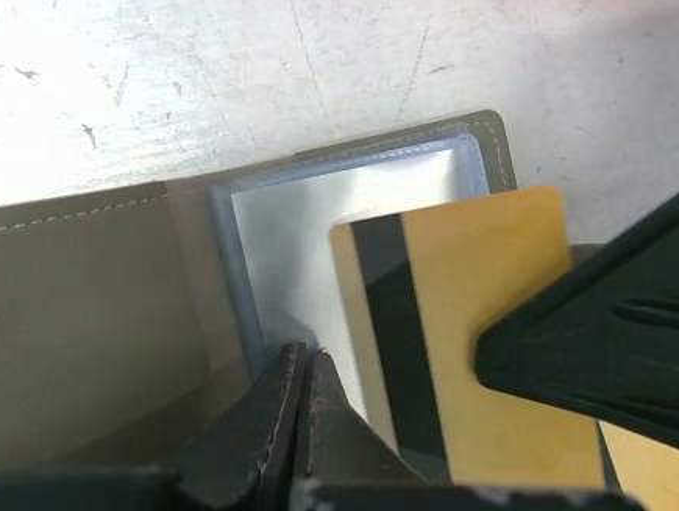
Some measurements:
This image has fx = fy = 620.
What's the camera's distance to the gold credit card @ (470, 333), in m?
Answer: The depth of the gold credit card @ (470, 333) is 0.140 m.
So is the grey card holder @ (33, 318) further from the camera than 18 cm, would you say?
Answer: No.
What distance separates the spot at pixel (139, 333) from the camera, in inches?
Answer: The camera is separated from the spot at pixel (139, 333) by 5.7 in.
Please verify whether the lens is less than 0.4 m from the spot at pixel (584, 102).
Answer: Yes.
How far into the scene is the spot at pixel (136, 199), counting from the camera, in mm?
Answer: The depth of the spot at pixel (136, 199) is 144 mm.
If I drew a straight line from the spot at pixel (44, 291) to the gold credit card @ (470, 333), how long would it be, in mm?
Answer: The distance of the spot at pixel (44, 291) from the gold credit card @ (470, 333) is about 98 mm.
